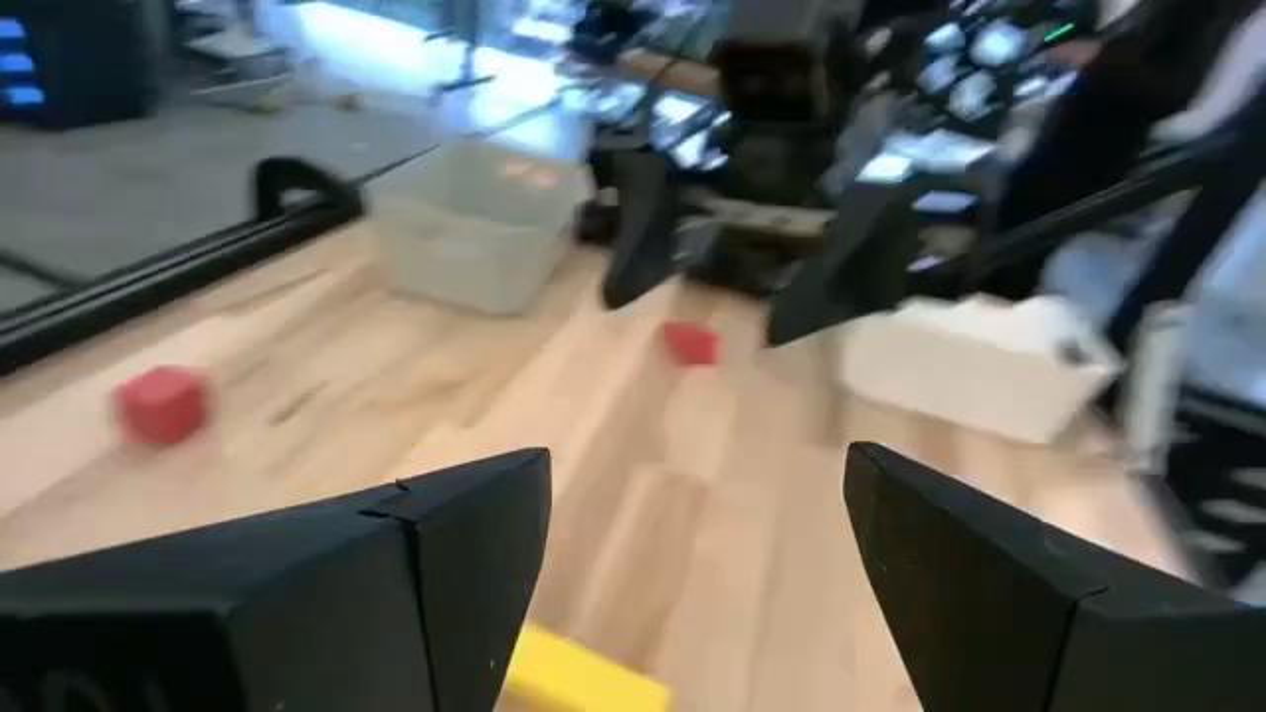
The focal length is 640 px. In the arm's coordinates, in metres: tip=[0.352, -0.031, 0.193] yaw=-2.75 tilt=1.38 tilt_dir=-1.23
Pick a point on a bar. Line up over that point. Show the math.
Bar: pixel (584, 677)
Where the gripper would land: below the image
Error right in the image: about 0.007 m
Error up in the image: about 0.082 m
Image right, in the arm's axes = (cos(yaw), sin(yaw)) = (cos(-2.75), sin(-2.75)) = (-0.924, -0.382)
Image up, in the arm's axes = (-sin(yaw), cos(yaw)) = (0.382, -0.924)
Move = error right * image right + error up * image up = 0.007 * (-0.924, -0.382) + 0.082 * (0.382, -0.924) = (0.025, -0.078) m
New position = tip + move = (0.352, -0.031) + (0.025, -0.078) = (0.377, -0.109) m
Distance to move = sqrt(0.025^2 + (-0.078)^2) = 0.082 m
Lined up already (within 0.02 m)? 0.082 >= 0.02, so no
